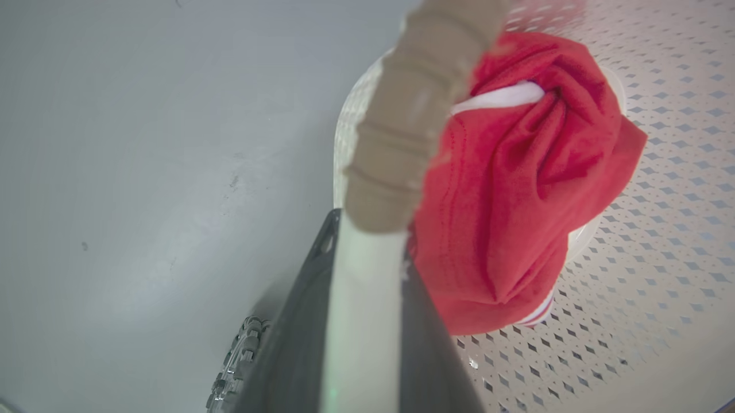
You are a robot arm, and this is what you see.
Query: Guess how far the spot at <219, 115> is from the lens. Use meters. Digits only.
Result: 0.408
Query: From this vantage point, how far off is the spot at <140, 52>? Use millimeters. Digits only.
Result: 384
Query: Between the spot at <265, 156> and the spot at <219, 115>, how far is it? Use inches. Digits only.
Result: 3.4
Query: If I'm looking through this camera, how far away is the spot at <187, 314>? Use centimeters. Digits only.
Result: 45.4
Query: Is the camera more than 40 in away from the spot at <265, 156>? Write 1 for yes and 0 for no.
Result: 0
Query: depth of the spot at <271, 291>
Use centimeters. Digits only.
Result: 47.7
